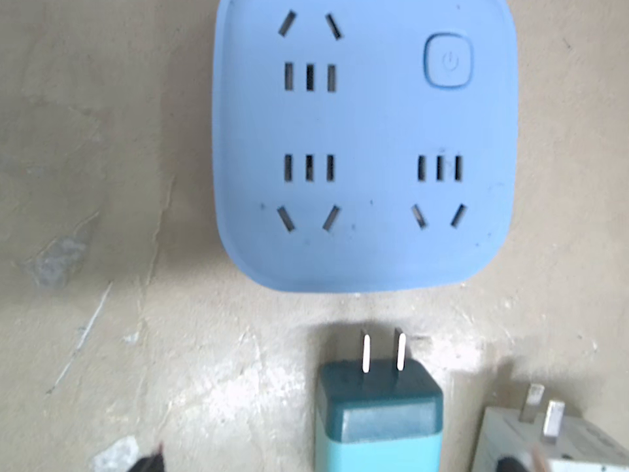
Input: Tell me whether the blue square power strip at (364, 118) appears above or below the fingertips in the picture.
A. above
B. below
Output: A
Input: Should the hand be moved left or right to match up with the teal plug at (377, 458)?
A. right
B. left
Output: A
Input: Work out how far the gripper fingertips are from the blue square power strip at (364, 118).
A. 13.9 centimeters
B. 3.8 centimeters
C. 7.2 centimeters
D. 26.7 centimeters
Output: C
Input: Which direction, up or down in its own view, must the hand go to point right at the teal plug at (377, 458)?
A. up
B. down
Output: B
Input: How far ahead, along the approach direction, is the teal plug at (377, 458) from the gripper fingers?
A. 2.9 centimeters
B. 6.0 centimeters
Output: A
